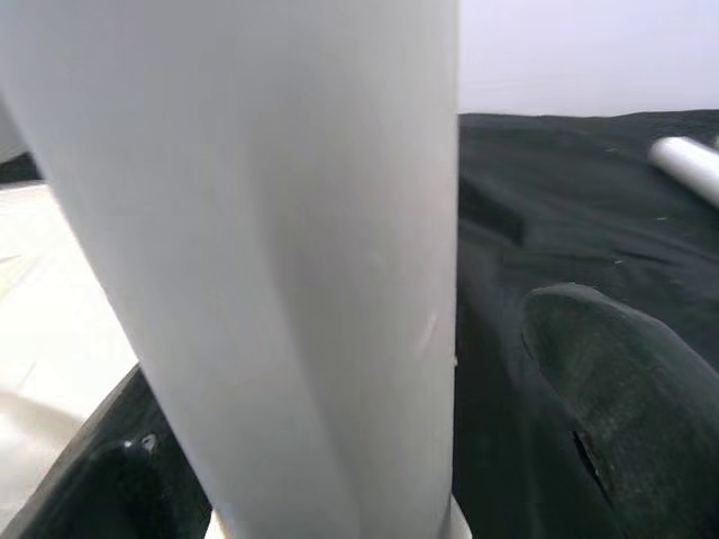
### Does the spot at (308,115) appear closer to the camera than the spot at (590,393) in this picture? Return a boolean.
true

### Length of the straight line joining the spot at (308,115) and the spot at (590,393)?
61 millimeters

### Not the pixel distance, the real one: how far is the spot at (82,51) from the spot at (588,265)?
253 millimeters

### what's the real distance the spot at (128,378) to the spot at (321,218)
44 millimeters

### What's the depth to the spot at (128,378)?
66 millimeters

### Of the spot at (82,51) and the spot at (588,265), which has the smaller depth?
the spot at (82,51)

